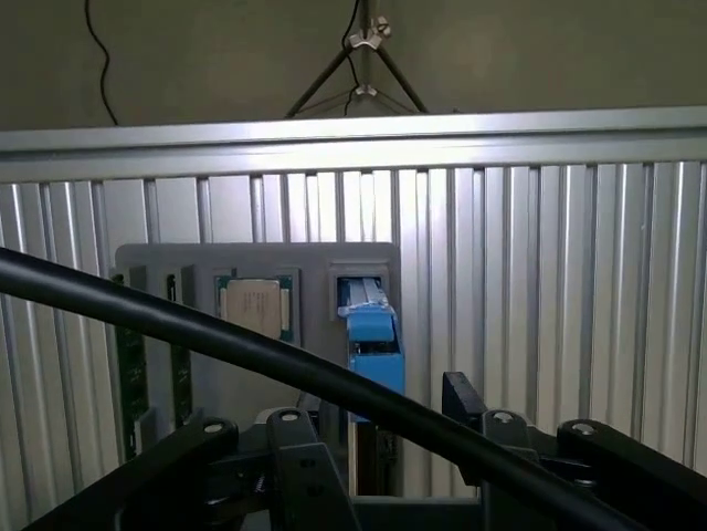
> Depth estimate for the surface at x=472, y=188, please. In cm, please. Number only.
31.3
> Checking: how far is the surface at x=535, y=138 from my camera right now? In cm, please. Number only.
30.9
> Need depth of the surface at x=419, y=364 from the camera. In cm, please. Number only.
32.5
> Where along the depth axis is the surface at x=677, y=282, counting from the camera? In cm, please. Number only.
31.7
